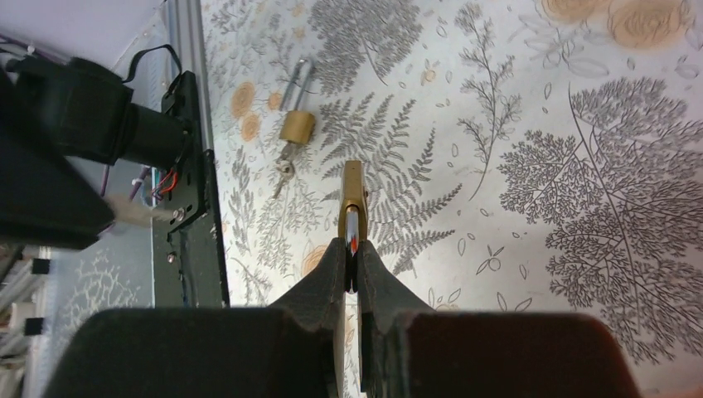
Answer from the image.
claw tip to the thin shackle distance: 232 mm
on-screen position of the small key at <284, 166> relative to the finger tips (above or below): above
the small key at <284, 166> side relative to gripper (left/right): left
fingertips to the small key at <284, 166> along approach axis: 144 mm
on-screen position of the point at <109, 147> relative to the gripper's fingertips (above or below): above
